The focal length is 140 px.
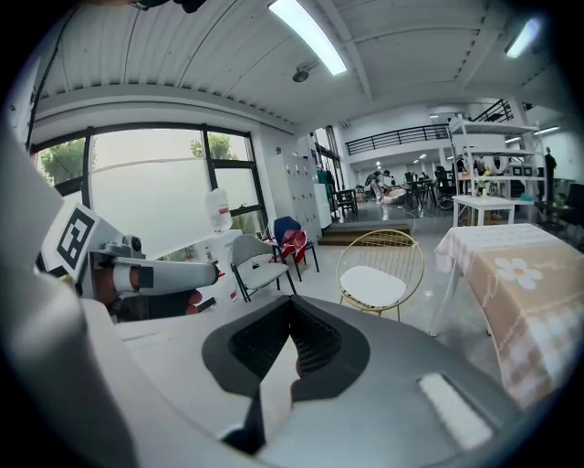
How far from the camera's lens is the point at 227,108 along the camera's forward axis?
1.620 meters

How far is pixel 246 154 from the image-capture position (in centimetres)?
239.6

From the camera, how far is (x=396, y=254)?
5.659 ft

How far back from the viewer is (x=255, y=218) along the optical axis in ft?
8.772

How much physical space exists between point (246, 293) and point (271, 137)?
2.748 metres

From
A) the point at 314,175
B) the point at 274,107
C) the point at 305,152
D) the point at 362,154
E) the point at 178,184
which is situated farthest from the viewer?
the point at 362,154

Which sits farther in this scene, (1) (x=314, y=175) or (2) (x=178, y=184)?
(1) (x=314, y=175)

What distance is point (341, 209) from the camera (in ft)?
13.741

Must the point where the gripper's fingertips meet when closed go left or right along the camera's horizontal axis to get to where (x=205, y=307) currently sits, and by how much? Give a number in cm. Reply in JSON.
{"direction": "left", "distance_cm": 97.7}

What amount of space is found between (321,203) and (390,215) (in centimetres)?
165.7

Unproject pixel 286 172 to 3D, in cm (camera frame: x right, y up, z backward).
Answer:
(-9.4, 92.2, -215.0)

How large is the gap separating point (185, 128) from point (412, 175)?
545.7cm

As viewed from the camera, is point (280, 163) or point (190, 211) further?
point (280, 163)

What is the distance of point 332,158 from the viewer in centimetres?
459.8

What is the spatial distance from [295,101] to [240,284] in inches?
120.31

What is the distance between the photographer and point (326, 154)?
441.8cm

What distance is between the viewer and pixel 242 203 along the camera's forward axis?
2.332m

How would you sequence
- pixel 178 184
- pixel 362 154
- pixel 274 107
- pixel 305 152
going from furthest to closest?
pixel 362 154 > pixel 305 152 > pixel 274 107 > pixel 178 184

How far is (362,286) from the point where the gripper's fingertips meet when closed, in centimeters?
83.5

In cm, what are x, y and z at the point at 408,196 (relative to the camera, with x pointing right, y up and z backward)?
(359.3, 100.4, -352.5)

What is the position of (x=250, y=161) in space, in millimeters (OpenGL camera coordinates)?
(-788, 1266, -2378)

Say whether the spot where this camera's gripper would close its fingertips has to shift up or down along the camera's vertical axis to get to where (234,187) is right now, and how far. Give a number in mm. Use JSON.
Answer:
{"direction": "up", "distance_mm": 753}

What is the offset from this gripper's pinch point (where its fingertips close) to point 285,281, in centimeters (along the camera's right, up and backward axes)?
(-9.6, -66.2, -170.5)

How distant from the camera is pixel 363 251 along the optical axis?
2100mm

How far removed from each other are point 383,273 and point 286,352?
960 millimetres

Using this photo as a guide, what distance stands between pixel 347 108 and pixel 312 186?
1832 mm

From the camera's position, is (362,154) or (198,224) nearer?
(198,224)
